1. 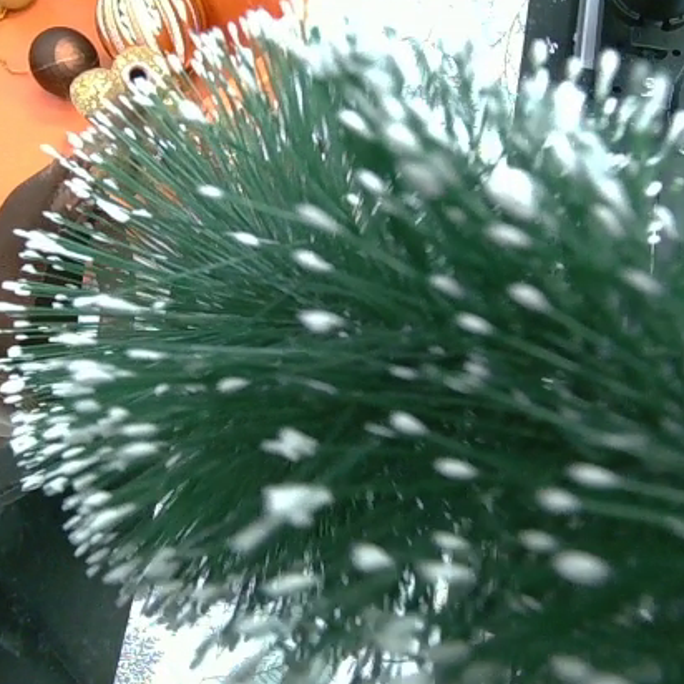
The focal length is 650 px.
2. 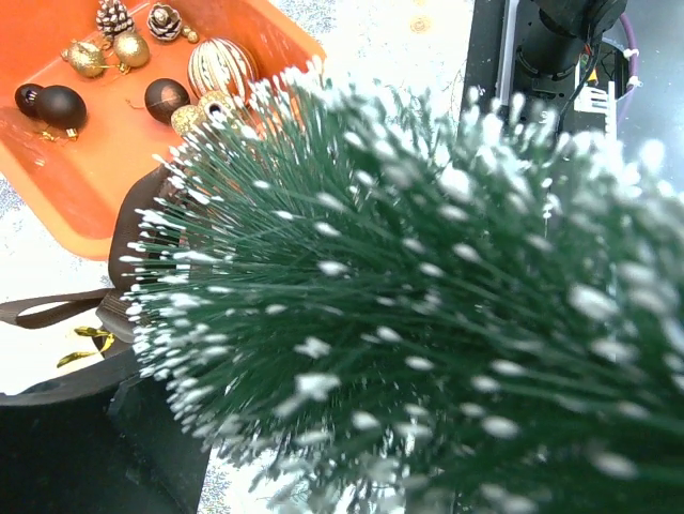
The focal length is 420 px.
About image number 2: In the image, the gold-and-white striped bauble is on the left.
